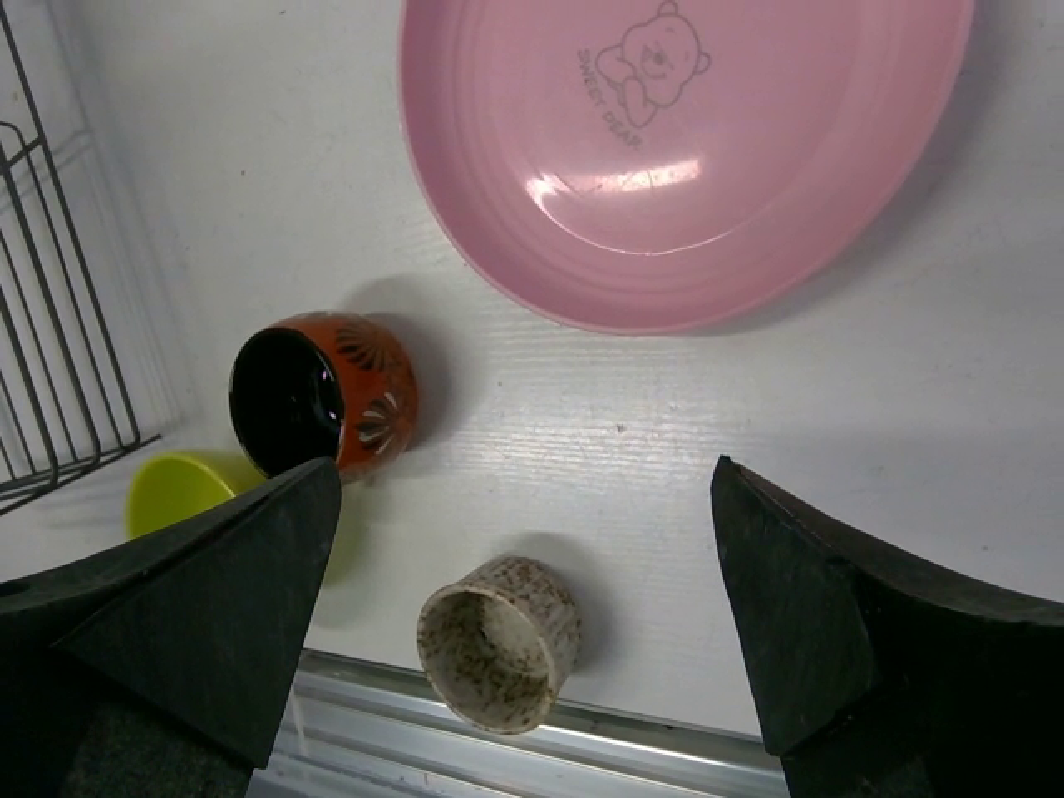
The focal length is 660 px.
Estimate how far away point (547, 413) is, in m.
0.294
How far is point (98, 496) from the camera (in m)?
0.476
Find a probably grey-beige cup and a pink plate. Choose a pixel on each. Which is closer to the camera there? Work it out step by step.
Probably grey-beige cup: at (496, 630), depth ~ 32.4 cm
Pink plate: at (644, 165), depth ~ 25.0 cm
Depths: 25.0 < 32.4
Closer to the camera: pink plate
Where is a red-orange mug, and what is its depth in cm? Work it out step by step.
Location: (301, 414)
Edges: (229, 389), (415, 400)
Span in pixels = sqrt((415 - 229)**2 + (400 - 389)**2) = 186 px
Physical span ~ 8.7 cm
Distance = focal length * physical span / span in pixels = 660 * 8.7 / 186 = 30.9 cm
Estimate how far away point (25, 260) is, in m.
0.457
